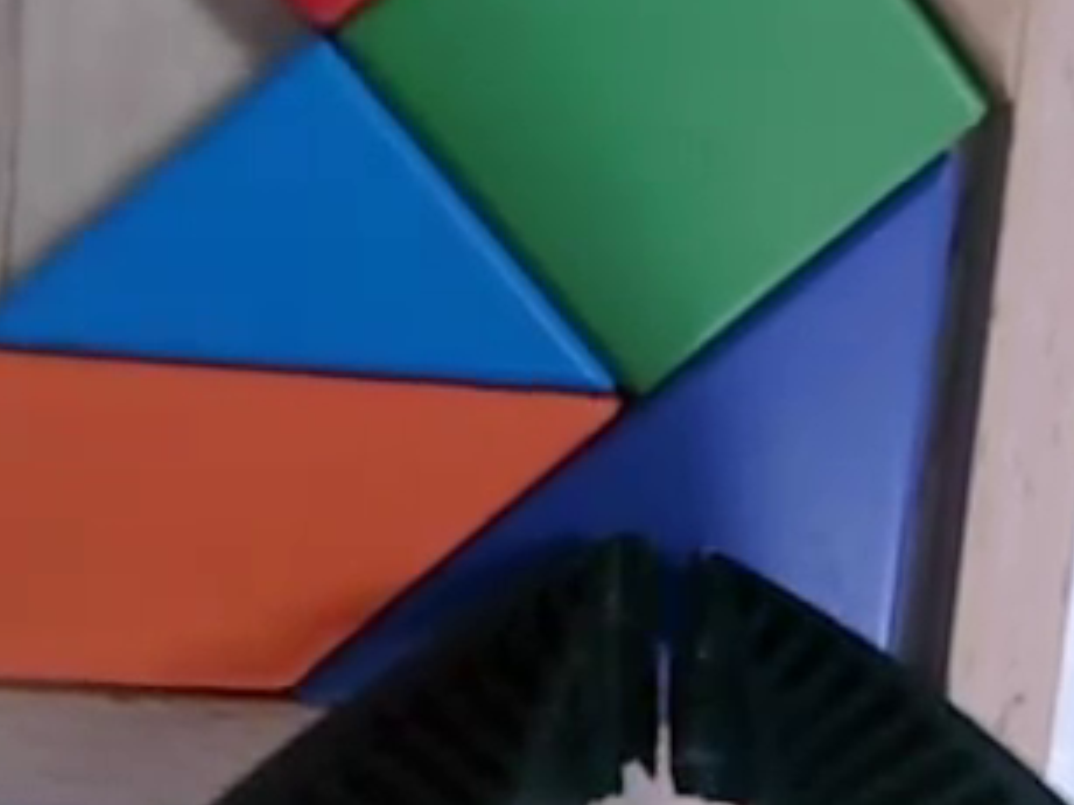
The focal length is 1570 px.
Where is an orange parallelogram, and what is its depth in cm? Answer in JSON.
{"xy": [110, 530], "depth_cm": 11.8}
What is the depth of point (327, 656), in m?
0.12
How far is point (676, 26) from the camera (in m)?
0.12
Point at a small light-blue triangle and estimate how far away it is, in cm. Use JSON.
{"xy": [299, 250], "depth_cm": 11.5}
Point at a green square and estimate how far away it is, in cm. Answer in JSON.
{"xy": [669, 57], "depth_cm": 11.5}
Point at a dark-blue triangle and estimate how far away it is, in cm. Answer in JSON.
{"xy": [788, 446], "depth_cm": 12.3}
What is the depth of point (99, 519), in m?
0.12
